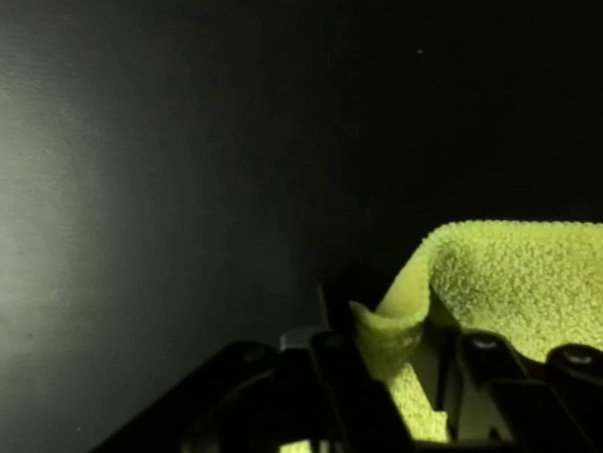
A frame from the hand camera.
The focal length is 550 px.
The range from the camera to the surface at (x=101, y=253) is 7.3 in.
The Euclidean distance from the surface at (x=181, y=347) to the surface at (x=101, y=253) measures 1.7 in.
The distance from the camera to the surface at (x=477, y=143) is 6.7 in.
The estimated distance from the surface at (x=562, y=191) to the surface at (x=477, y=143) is 1.2 in.
